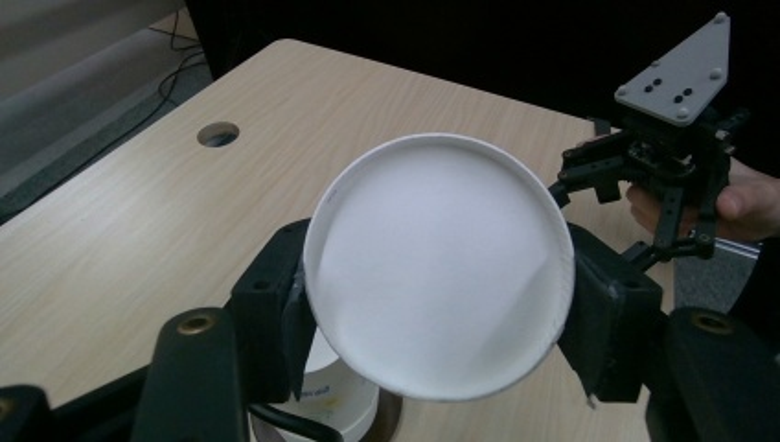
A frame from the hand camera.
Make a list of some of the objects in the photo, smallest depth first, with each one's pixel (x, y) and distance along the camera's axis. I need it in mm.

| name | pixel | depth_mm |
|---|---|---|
| white paper cup | [438, 266] | 99 |
| white paper cup | [335, 396] | 193 |

